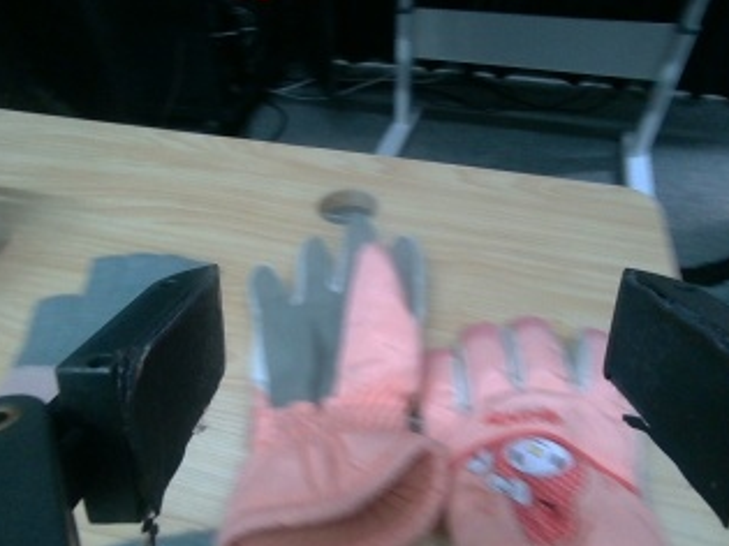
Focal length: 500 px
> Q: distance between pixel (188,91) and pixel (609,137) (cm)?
Estimated: 135.9 cm.
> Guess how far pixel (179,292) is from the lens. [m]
It's about 0.081 m away.
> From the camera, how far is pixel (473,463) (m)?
0.220 m, roughly.
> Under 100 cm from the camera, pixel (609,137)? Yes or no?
no
